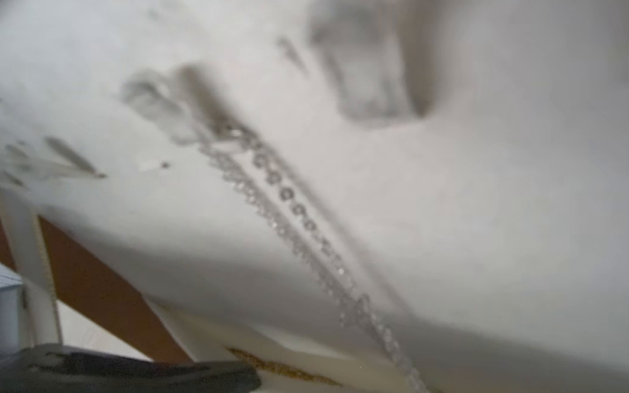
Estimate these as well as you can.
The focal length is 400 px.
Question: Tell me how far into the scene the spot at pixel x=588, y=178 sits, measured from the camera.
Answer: About 4.3 cm.

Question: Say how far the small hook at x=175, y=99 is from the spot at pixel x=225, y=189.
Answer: About 2.1 cm.

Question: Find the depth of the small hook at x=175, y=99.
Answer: About 5.2 cm.

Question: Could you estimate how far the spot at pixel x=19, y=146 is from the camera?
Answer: About 8.9 cm.

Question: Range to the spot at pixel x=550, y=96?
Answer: About 3.8 cm.

